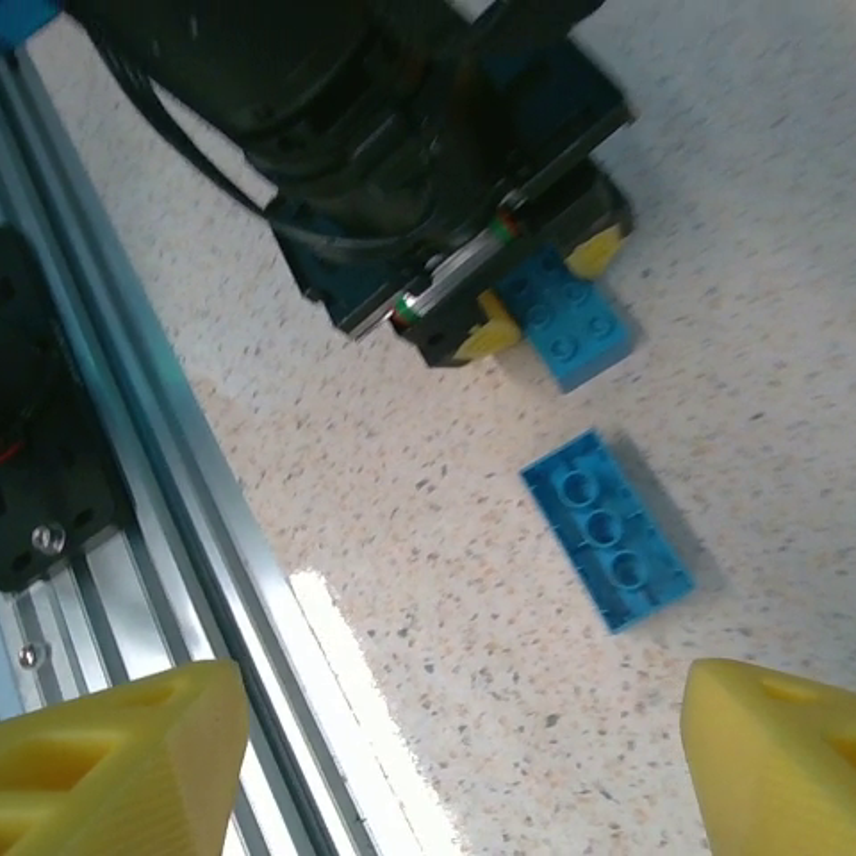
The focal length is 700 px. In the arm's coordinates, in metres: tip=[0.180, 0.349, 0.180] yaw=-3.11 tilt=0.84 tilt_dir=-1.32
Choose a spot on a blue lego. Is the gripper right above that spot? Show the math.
Blue lego: pixel (633, 575)
Going straight down, the gripper lands at: (574, 693)
Offset right in the image ≈ 0.023 m
Offset up in the image ≈ 0.037 m
Image right, in the arm's axes = (cos(yaw), sin(yaw)) = (cos(-3.11), sin(-3.11)) = (-1.000, -0.032)
Image up, in the arm's axes = (-sin(yaw), cos(yaw)) = (0.032, -1.000)
Move = offset right * image right + offset up * image up = 0.023 * (-1.000, -0.032) + 0.037 * (0.032, -1.000) = (-0.022, -0.038) m
Target = tip + move = (0.180, 0.349) + (-0.022, -0.038) = (0.158, 0.311) m
Distance to move = sqrt((-0.022)^2 + (-0.038)^2) = 0.044 m
Lined up (within 0.02 m)? 0.044 >= 0.02, so no
